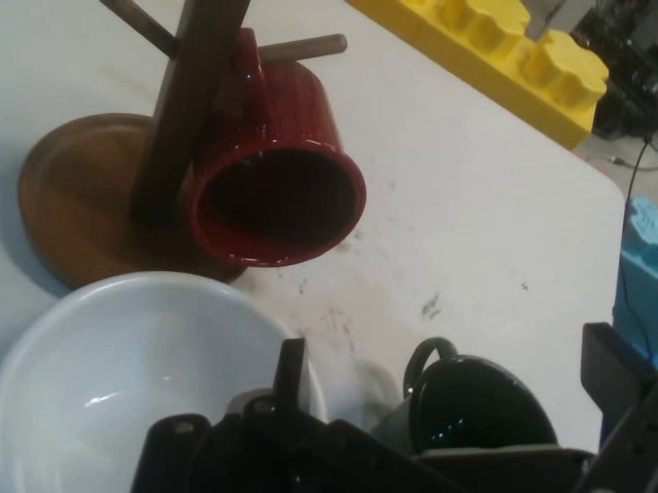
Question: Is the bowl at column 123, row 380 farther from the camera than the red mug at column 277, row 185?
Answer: No

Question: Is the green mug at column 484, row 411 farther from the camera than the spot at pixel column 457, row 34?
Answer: No

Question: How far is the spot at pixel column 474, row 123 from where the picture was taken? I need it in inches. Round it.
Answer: 25 inches

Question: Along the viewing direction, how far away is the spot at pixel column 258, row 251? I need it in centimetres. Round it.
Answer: 37 centimetres

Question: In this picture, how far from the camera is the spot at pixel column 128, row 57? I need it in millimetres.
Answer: 485 millimetres

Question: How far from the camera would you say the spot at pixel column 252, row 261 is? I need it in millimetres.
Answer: 360 millimetres

